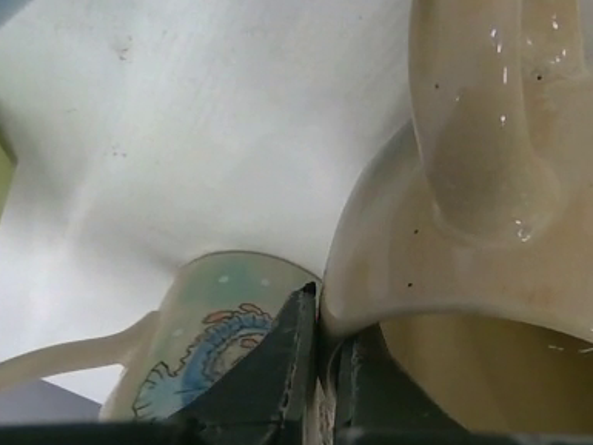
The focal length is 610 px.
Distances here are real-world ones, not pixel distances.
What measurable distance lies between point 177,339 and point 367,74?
104mm

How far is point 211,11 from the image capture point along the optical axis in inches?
6.55

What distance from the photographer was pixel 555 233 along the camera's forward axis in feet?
0.291

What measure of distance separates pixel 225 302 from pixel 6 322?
15.0 cm

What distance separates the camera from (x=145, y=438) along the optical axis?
34 millimetres

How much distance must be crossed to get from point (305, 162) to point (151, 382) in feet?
0.275

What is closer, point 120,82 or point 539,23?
point 539,23

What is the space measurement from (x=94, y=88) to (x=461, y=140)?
0.142 m

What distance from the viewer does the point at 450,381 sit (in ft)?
0.499

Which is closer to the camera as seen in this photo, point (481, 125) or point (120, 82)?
point (481, 125)

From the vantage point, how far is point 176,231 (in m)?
0.231

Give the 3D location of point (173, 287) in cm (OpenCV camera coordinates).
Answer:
(-4.7, 2.5, 23.9)

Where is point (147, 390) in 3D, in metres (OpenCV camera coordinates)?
(-0.045, 0.051, 0.189)

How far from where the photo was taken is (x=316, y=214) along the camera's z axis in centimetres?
21.0

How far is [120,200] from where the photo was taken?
22.6cm

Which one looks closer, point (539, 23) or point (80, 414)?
point (539, 23)

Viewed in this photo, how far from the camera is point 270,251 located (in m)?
0.228
